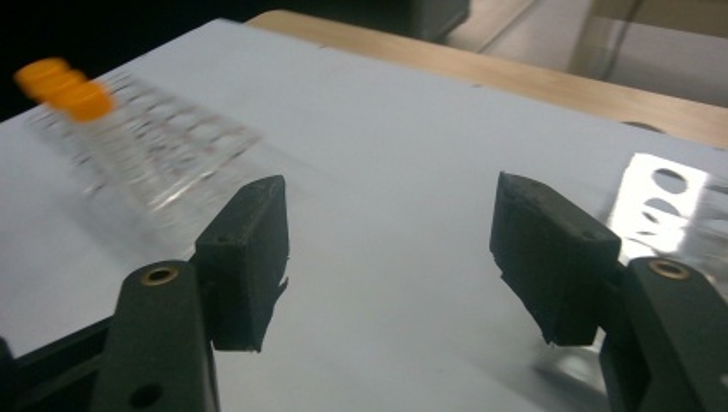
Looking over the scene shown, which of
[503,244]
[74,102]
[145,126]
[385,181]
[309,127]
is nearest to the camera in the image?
[503,244]

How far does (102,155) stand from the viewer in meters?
0.202

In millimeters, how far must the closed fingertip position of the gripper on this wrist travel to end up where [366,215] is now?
159

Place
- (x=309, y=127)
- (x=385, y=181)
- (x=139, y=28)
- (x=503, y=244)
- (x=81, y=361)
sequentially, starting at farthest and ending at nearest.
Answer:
(x=139, y=28)
(x=309, y=127)
(x=385, y=181)
(x=503, y=244)
(x=81, y=361)

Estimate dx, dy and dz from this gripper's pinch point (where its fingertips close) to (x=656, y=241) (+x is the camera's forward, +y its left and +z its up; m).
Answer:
(0.041, -0.113, -0.008)

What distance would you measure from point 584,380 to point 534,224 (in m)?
0.136

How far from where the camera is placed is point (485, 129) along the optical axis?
32.6 centimetres

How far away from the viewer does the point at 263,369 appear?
0.665ft

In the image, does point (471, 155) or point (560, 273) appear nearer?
point (560, 273)

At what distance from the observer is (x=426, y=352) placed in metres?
0.203

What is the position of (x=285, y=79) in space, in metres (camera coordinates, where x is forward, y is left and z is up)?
(0.409, 0.085, 0.138)

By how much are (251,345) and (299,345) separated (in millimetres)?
144

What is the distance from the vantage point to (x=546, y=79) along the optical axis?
16.20 inches

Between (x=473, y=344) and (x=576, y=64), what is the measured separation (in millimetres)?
1511

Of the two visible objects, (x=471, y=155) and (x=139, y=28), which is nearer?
(x=471, y=155)

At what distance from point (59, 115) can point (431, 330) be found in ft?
0.739

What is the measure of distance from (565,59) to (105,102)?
1.969m

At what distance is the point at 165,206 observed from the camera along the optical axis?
19.3 centimetres

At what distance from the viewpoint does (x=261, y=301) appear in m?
0.080

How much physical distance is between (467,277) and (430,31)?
1614mm

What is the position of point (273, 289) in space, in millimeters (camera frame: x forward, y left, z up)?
(88, 21, -20)

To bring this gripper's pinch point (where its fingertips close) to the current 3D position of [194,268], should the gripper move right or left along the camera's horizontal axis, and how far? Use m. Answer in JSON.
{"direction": "left", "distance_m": 0.041}

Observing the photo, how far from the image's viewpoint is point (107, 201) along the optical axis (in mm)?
300

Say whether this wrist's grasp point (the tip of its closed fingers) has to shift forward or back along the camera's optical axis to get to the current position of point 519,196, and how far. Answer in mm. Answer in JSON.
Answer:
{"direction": "back", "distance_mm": 22}

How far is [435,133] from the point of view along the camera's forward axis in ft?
1.075

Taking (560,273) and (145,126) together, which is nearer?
(560,273)

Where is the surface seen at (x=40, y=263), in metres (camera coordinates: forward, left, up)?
(0.263, 0.229, -0.041)
